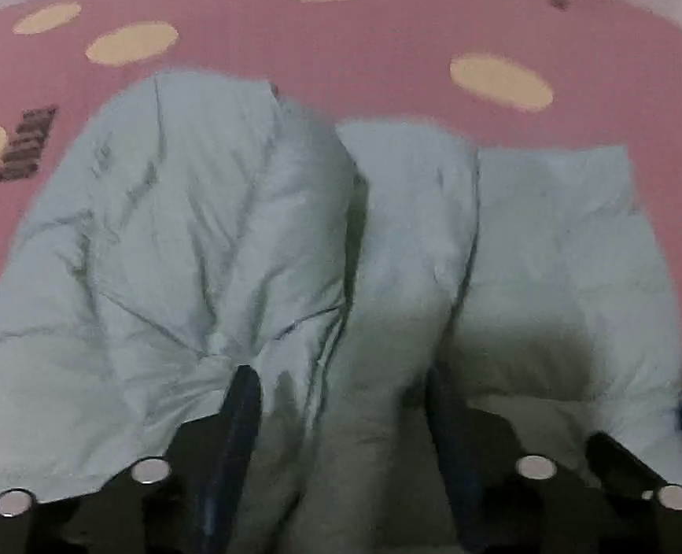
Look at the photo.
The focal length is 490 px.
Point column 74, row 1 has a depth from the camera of 54.7 centimetres.
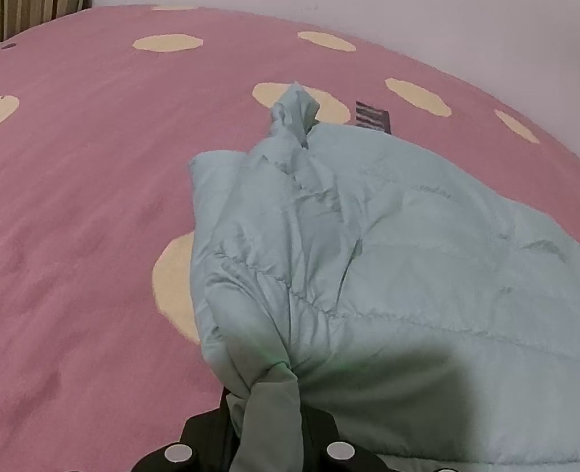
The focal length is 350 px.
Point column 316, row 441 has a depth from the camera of 7.3 centimetres.
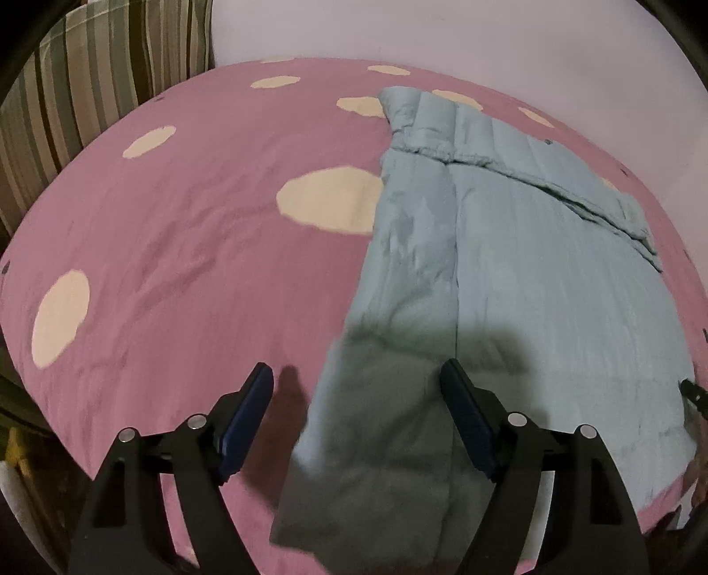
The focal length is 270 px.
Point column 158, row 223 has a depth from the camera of 18.5 centimetres.
